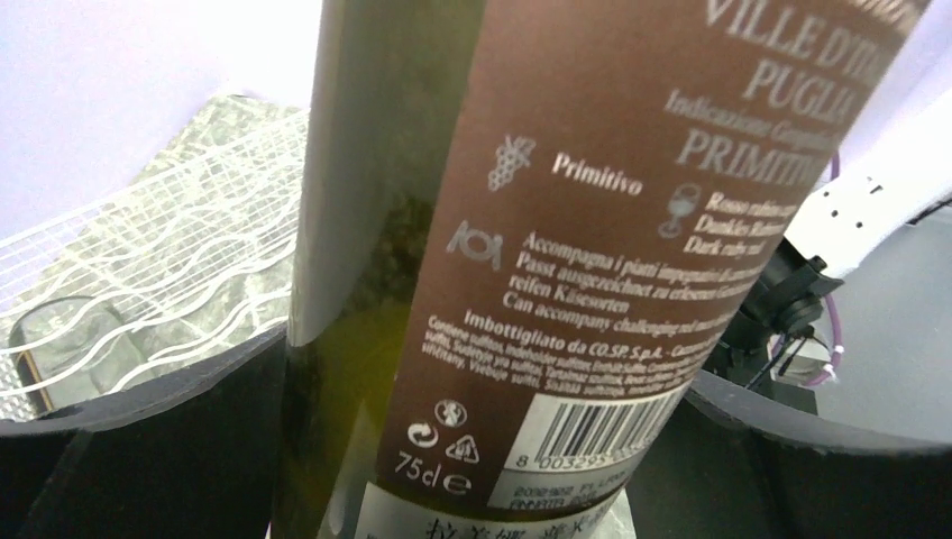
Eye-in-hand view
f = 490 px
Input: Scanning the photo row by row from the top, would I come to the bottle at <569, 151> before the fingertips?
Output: Yes.
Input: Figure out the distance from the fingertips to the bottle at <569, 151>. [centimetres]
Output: I'd put it at 10.4 cm.
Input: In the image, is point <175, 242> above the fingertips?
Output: Yes.
